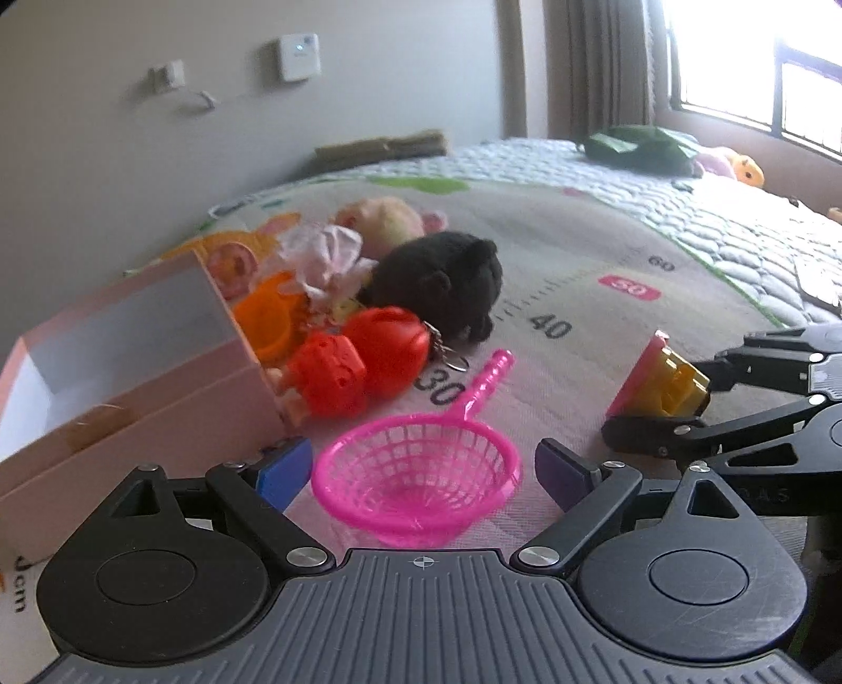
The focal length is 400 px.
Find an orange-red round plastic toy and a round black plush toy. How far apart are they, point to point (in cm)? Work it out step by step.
Orange-red round plastic toy: pixel (390, 338), depth ~ 20.5 cm
Round black plush toy: pixel (445, 276), depth ~ 22.3 cm
Difference across the image ~ 4.7 cm
Depth difference = 22.3 - 20.5 = 1.8 cm
Straight-line distance = sqrt(difference across the image**2 + depth difference**2) = sqrt(4.7**2 + 1.8**2) = 5.0 cm
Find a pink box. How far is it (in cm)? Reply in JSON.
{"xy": [144, 393], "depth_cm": 14.6}
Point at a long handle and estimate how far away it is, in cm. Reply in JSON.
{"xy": [472, 400], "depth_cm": 21.6}
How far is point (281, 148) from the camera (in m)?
1.035
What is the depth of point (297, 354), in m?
0.199
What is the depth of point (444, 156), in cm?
109.1
